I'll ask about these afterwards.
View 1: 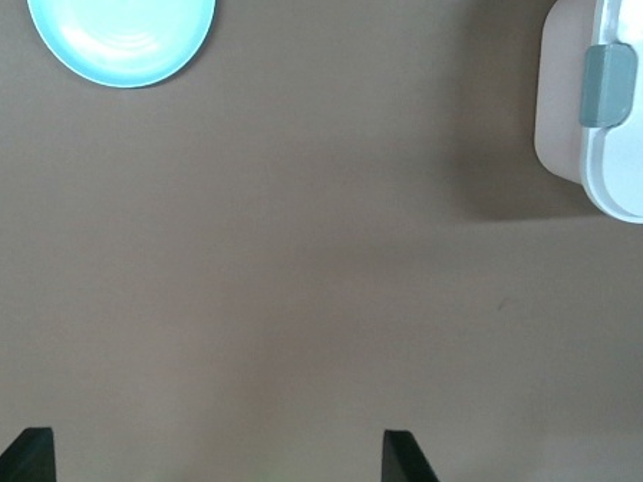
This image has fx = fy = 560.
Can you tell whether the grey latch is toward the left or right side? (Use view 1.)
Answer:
right
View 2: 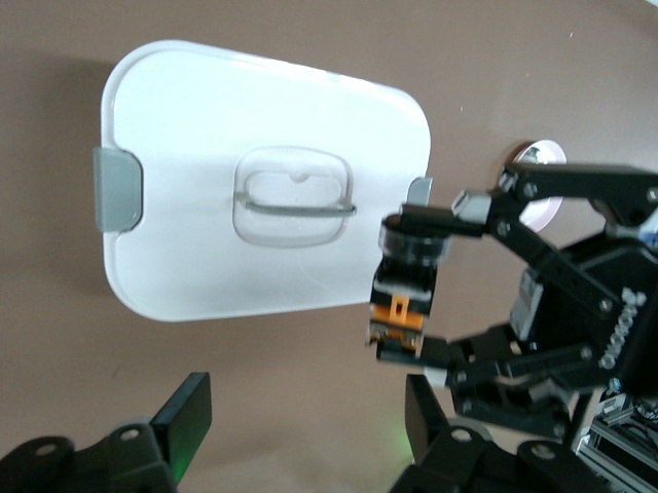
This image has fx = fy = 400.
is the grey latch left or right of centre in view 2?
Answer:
left
